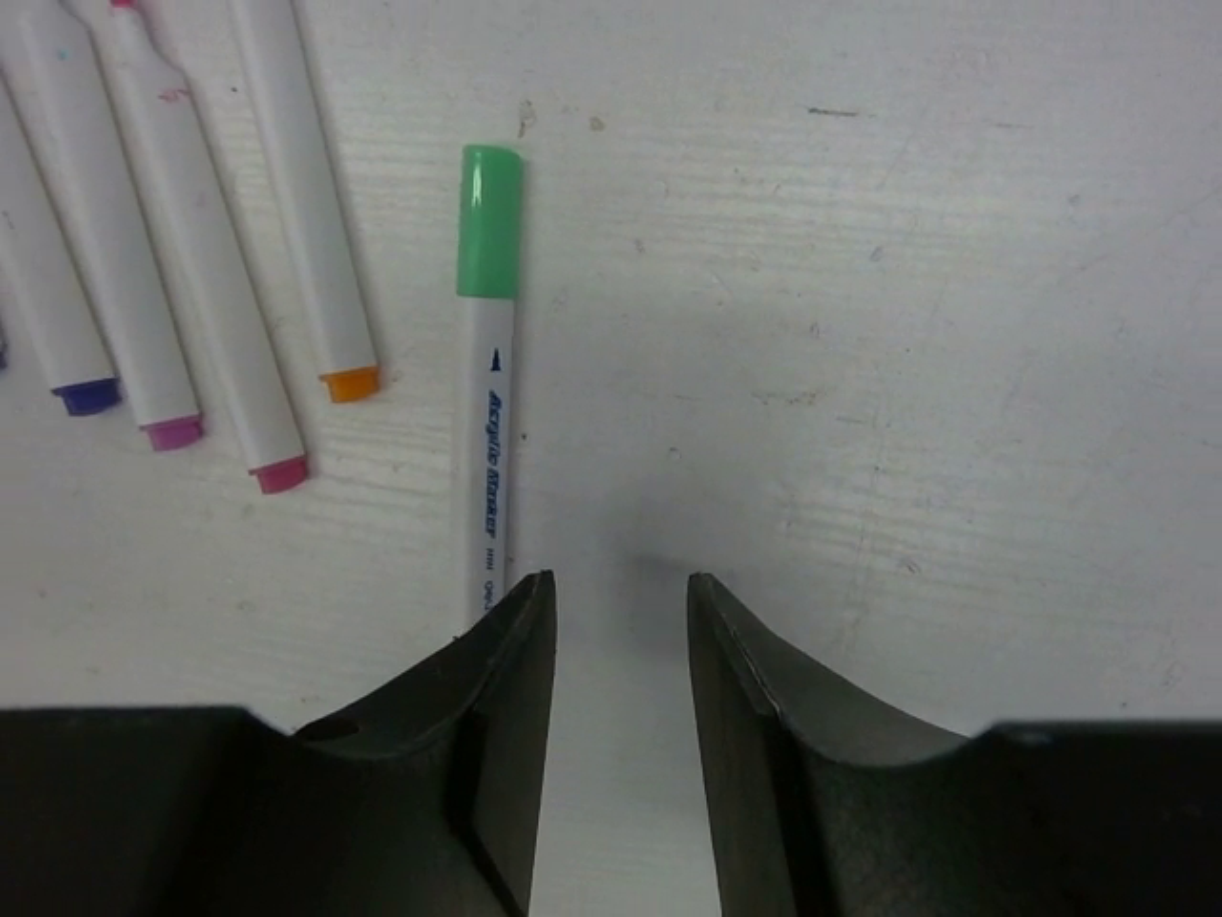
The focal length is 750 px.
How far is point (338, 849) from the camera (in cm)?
4.7
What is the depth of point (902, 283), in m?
0.158
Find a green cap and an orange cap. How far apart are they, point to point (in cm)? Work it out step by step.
Green cap: pixel (489, 209), depth ≈ 15.6 cm
Orange cap: pixel (354, 383), depth ≈ 16.6 cm
Difference in the image plane ≈ 4.7 cm
Depth difference = 16.6 − 15.6 = 1.0 cm
Total distance = √(difference in the image plane² + depth difference²) = √(4.7² + 1.0²) = 4.8 cm
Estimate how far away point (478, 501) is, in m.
0.176
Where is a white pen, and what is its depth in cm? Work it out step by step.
Position in the image: (176, 161)
Opposite edges: (174, 253), (236, 233)
Span in pixels = √((236 − 174)² + (253 − 233)²) = 65 px
Actual span ≈ 1.3 cm
Distance from the camera = focal length × actual span / span in pixels = 750 × 1.3 / 65 = 15.0 cm
